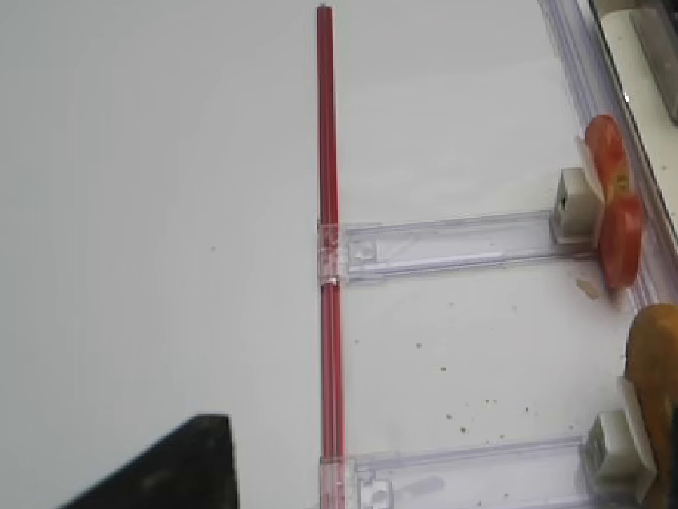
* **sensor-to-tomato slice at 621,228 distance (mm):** 350
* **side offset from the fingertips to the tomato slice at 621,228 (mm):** right: 85
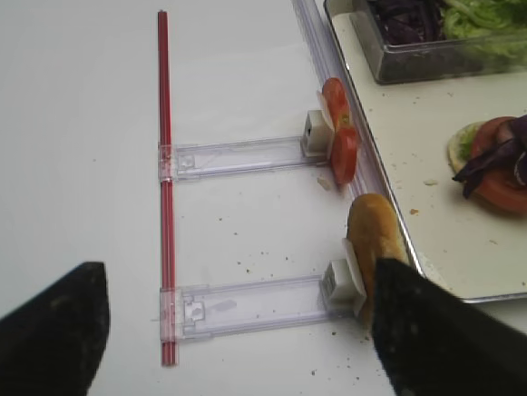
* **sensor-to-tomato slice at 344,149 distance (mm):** 348
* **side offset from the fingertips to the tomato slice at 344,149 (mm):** right: 85
